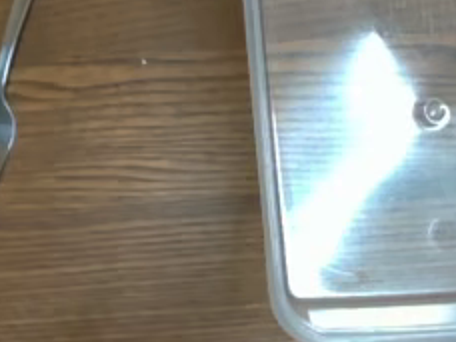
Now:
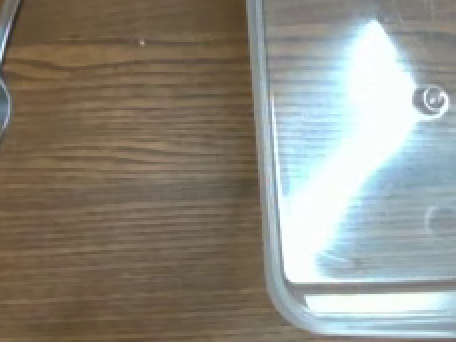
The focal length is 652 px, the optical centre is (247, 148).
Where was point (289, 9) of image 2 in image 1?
[288, 25]
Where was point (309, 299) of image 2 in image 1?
[312, 314]
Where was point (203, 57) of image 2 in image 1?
[204, 74]
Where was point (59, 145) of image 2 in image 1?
[63, 164]
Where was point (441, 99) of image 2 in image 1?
[441, 111]
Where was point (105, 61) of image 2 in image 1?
[107, 80]
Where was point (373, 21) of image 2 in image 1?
[372, 35]
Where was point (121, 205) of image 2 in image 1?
[125, 223]
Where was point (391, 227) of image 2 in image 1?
[394, 239]
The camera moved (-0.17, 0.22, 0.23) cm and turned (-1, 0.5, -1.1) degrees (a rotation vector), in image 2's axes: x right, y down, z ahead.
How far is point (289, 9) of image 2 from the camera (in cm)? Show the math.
Same point in image 1: (288, 25)
Lens distortion: small
Without the rotation = (288, 25) rotated by (1, -0.5, 1.1) degrees = (285, 14)
Parallax in y = 14 - 9 = 5 px, too small to triangulate
Estimated depth ~ 31.8 cm
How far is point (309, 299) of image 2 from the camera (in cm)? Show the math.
Same point in image 1: (312, 314)
Lens distortion: small
Without the rotation = (312, 314) rotated by (1, -0.5, 1.1) degrees = (303, 303)
Parallax in x = 303 - 309 = -6 px, too small to triangulate
Estimated depth ~ 29.1 cm
